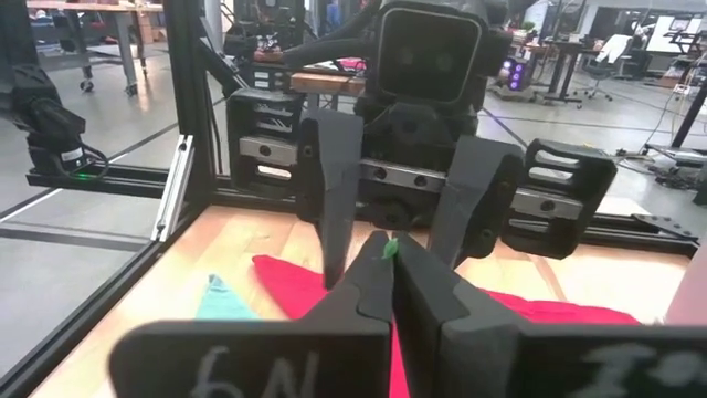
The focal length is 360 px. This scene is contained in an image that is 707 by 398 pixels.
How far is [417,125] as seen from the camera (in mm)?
187

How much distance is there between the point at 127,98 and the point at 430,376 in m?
4.76

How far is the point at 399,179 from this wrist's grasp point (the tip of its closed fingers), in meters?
0.09

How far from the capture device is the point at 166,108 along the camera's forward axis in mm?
3732

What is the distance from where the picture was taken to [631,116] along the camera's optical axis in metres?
4.48

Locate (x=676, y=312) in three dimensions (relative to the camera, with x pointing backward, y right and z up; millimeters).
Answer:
(-336, 308, -110)

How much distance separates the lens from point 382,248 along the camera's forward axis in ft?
0.31

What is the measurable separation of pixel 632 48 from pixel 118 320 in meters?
6.39

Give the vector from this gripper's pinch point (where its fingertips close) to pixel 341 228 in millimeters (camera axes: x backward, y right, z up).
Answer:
(-45, -15, 5)

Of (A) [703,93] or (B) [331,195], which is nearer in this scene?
(B) [331,195]

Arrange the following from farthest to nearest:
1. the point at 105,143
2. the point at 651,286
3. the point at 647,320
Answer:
the point at 105,143 > the point at 651,286 > the point at 647,320

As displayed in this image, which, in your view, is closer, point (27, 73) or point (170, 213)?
point (170, 213)

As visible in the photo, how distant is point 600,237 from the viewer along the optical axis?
1.712 feet

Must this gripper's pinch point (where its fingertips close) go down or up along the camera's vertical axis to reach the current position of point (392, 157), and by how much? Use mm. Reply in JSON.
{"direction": "up", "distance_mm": 39}

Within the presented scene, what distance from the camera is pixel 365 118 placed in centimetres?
19.6

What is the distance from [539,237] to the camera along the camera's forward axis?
0.640 feet

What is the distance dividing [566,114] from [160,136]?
4754 millimetres

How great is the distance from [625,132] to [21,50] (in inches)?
202.16

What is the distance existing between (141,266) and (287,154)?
0.32 metres

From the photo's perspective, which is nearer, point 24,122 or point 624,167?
point 24,122

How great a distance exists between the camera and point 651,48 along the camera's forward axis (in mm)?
4610

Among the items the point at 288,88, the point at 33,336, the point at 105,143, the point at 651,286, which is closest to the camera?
the point at 651,286

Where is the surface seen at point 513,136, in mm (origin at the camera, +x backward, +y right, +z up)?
(-3691, 1669, 618)

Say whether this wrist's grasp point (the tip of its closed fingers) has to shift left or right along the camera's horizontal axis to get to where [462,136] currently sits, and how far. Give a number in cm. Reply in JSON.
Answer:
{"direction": "right", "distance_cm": 4.1}

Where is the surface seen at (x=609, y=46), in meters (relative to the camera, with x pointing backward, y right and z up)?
(-4.909, 3.570, 2.068)

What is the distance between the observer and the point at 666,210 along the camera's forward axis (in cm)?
258.9

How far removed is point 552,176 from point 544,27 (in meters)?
5.73
